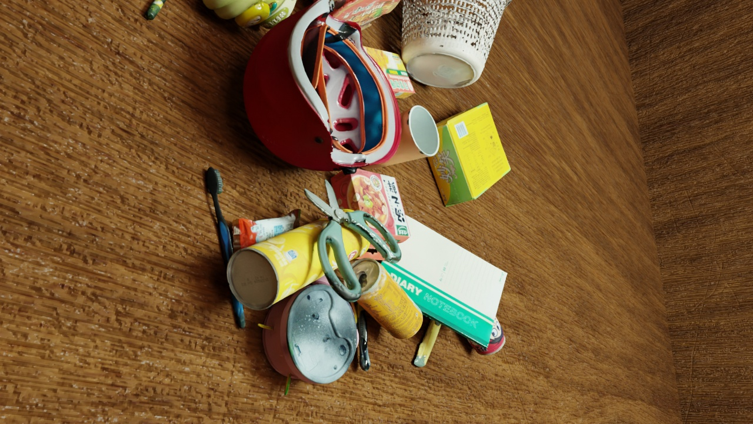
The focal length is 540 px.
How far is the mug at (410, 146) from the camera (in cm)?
83.5
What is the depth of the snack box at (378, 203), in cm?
80.9
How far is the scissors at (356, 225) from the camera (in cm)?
65.7
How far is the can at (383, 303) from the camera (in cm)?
75.4
